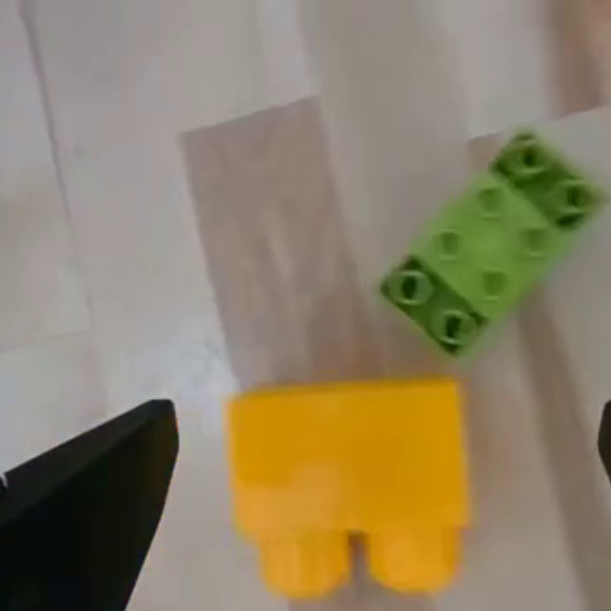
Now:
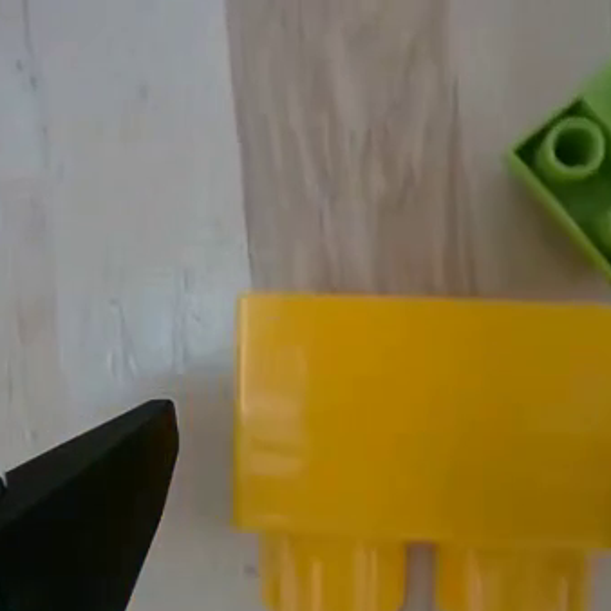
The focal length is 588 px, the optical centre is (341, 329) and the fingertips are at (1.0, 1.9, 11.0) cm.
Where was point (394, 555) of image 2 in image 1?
[338, 541]
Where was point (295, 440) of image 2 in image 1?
[267, 482]
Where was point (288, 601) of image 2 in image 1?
[277, 576]
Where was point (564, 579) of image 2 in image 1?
[439, 541]
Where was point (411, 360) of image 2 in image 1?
[329, 427]
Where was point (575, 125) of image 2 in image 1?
[409, 274]
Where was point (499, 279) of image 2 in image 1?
[394, 358]
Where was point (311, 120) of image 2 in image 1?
[259, 269]
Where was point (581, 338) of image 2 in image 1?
[423, 405]
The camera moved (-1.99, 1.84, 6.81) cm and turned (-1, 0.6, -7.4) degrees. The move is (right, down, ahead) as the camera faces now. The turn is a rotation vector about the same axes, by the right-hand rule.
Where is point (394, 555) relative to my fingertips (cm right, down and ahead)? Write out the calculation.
In image 1: (338, 541)
Lens distortion: small
With the camera's turn undone = (338, 541) rotated by (1, -0.6, 7.4) degrees = (305, 527)
Shift in x = 305 − 394 = -89 px
Pixels from centre = 305 − 341 = -36 px
Depth = (focal length × move right − pixels from centre × move ahead) / shift = (588 × (-1.99) − (-36) × 6.81) / (-89) = (-1170.12 − (-245.16)) / (-89) = -924.96 / (-89) = 10.4 cm
Right of the camera = (x − centre x) × depth / focal length = (394 − 341) × 10.4 / 588 = 0.9 cm
Down from the camera = (y − centre y) × depth / focal length = (555 − 329) × 10.4 / 588 = 4.0 cm
From the fingertips = (right, down, depth) − fingertips = (0.9, 4.0, 10.4) − (1.0, 1.9, 11.0) = (-0.1, 2.1, -0.6) cm
Between the fingers? no
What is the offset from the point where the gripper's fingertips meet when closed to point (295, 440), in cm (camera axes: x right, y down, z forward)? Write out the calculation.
In image 1: (267, 482)
Lens distortion: small
With the camera's turn undone = (267, 482) rotated by (1, -0.6, 7.4) degrees = (243, 460)
Shift in x = 243 − 295 = -52 px
Pixels from centre = 243 − 341 = -98 px
Depth = (focal length × move right − pixels from centre × move ahead) / shift = (588 × (-1.99) − (-98) × 6.81) / (-52) = (-1170.12 − (-667.38)) / (-52) = -502.74 / (-52) = 9.7 cm
Right of the camera = (x − centre x) × depth / focal length = (295 − 341) × 9.7 / 588 = -0.8 cm
Down from the camera = (y − centre y) × depth / focal length = (440 − 329) × 9.7 / 588 = 1.8 cm
From the fingertips = (right, down, depth) − fingertips = (-0.8, 1.8, 9.7) − (1.0, 1.9, 11.0) = (-1.8, -0.1, -1.3) cm
Between the fingers? yes
